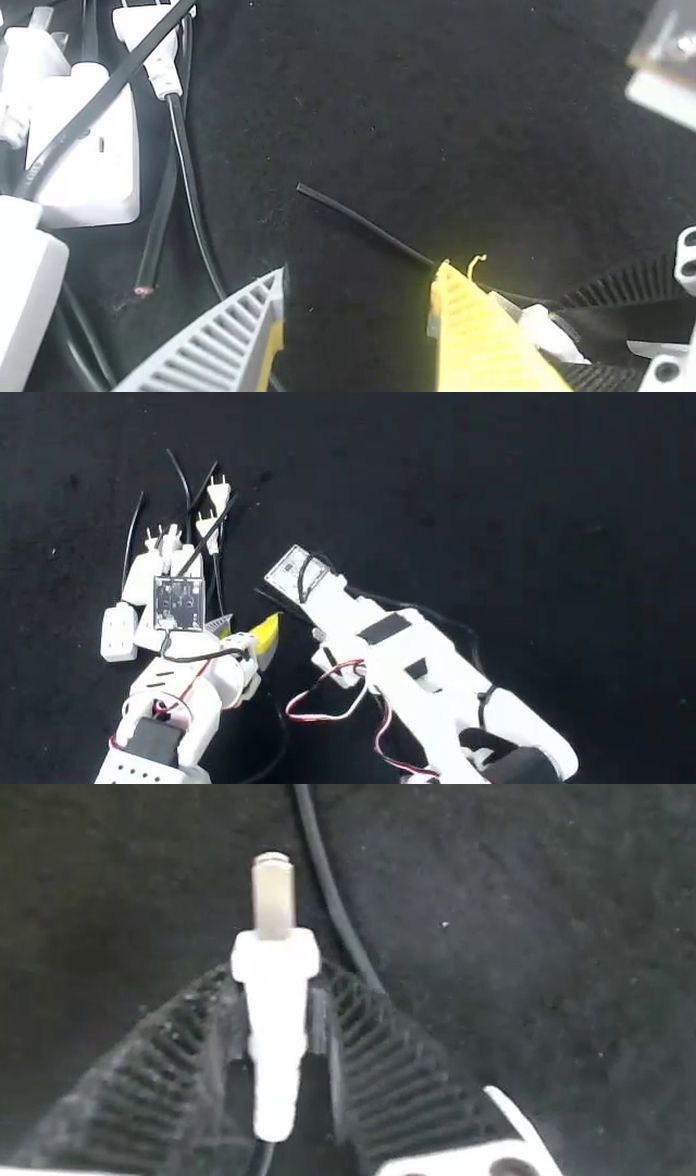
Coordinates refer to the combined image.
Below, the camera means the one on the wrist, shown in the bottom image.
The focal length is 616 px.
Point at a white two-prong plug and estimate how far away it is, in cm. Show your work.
Position in the image: (272, 1030)
Edge pixels: (275, 852), (275, 1143)
Span in pixels = 1143 - 852 = 291 px
Physical span: about 5.5 cm
Depth = focal length * physical span / span in pixels = 616 * 5.5 / 291 = 11.6 cm
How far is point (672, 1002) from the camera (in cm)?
13.3
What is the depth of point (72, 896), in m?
0.118
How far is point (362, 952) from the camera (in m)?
0.125
